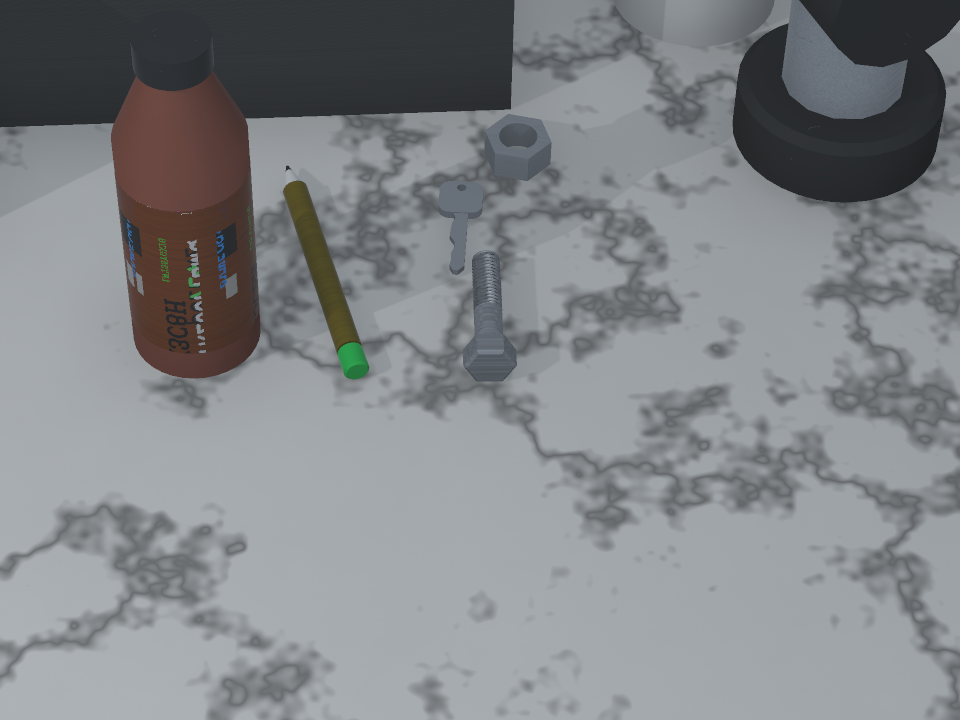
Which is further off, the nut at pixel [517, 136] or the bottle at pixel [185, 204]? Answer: the nut
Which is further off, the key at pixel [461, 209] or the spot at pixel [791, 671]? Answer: the key at pixel [461, 209]
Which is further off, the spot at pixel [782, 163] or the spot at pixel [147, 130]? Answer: the spot at pixel [782, 163]
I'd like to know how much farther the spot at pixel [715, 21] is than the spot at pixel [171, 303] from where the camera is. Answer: 0.163 m
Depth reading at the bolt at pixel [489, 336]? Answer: 1.089 m
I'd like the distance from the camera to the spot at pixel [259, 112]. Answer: 1.197 m
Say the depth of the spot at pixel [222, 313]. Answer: 1.073 m
